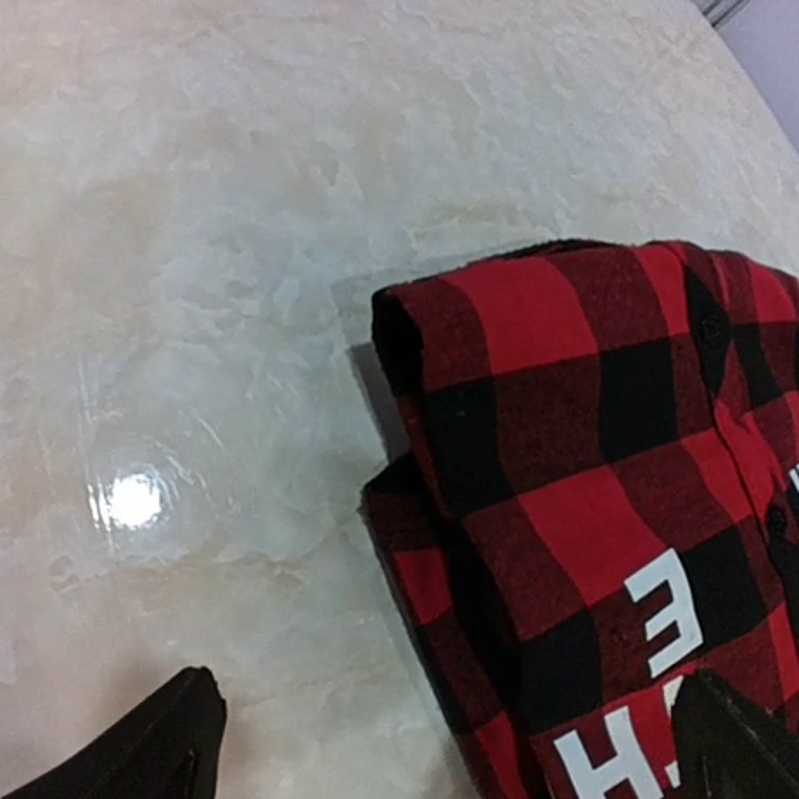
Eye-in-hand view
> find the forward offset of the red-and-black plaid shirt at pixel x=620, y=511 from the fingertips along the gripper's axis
87 millimetres.
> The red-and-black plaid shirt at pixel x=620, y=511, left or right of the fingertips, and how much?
Right: 55 millimetres.
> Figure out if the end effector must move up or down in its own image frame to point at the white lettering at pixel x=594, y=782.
Down.
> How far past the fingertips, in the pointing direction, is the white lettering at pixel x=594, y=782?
27 millimetres.
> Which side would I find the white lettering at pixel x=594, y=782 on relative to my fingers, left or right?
Right.
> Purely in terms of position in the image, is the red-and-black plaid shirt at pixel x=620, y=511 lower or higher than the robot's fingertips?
Higher.
